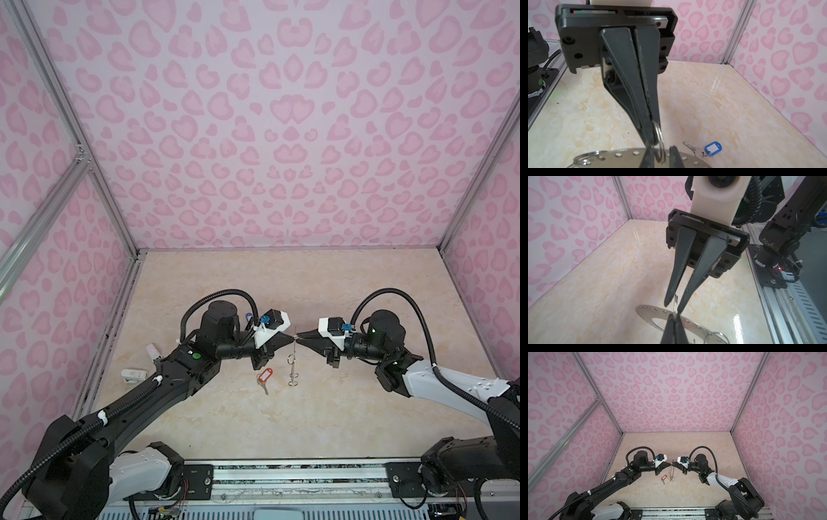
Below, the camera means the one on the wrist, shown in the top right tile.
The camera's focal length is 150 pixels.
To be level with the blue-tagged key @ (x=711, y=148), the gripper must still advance 17.1cm.
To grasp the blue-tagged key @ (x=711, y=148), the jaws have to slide right.
